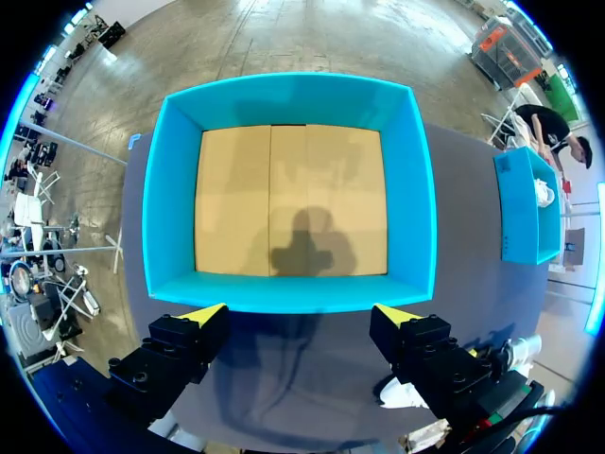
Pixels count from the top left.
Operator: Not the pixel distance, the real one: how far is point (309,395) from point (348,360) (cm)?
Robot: Approximately 13.3 centimetres
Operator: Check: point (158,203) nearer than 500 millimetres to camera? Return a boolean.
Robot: True
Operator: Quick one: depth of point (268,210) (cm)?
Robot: Approximately 33.9 centimetres
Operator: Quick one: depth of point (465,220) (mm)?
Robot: Approximately 346 millimetres
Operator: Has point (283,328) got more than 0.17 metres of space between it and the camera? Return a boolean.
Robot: True
